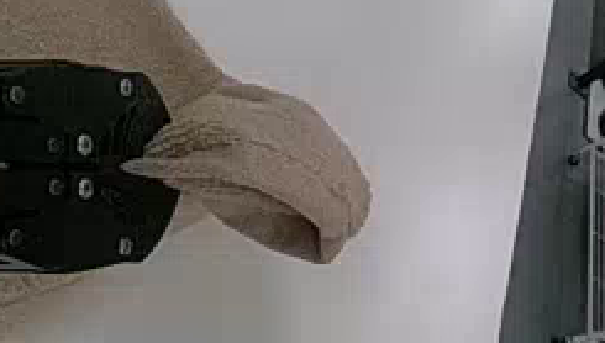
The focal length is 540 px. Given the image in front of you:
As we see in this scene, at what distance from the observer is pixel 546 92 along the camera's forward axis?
192.1cm

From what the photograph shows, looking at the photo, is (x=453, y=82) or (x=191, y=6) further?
(x=453, y=82)

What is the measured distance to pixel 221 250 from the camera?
0.322 metres

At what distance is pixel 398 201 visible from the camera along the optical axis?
39.2 cm

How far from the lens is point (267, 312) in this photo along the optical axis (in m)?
0.319

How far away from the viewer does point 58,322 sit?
0.275 metres

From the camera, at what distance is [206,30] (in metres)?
0.378

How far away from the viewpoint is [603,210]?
1745mm

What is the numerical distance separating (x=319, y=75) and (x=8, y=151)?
29.0 cm

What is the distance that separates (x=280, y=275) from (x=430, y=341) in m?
0.116

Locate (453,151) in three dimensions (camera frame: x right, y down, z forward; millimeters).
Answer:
(126, -16, 436)

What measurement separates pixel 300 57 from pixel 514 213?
221 mm

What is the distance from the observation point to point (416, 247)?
1.256 feet

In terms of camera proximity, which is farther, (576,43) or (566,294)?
(576,43)

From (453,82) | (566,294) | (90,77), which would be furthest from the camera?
(566,294)

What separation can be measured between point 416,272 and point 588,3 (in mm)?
2501

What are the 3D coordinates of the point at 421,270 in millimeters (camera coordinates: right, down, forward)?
(85, 70, 376)

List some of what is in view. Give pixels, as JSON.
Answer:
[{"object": "towel", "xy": [277, 166]}]
